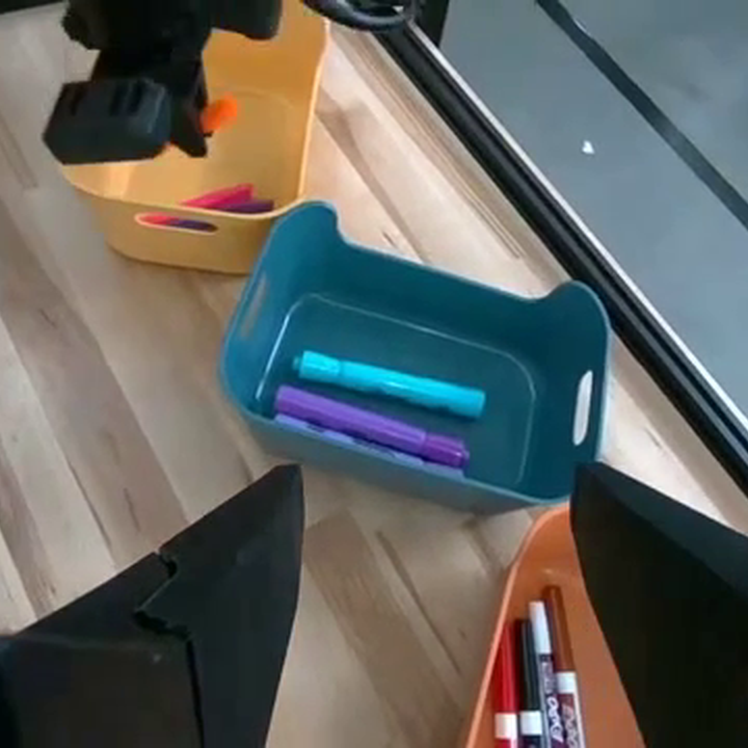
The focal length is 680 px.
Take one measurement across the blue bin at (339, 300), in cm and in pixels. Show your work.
Actual size ≈ 20.5 cm
Opposite edges: (238, 309), (602, 424)
Apparent size = sqrt((602 - 238)^2 + (424 - 309)^2) = 382 px
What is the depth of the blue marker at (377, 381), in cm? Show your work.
Actual size ≈ 11.9 cm
Opposite edges: (294, 362), (482, 405)
Apparent size = sqrt((482 - 294)^2 + (405 - 362)^2) = 193 px
Depth = focal length * actual size / apparent size = 680 * 11.9 / 193 = 41.9 cm
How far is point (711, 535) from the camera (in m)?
0.078
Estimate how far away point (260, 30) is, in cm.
33.9
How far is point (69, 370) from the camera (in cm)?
40.4
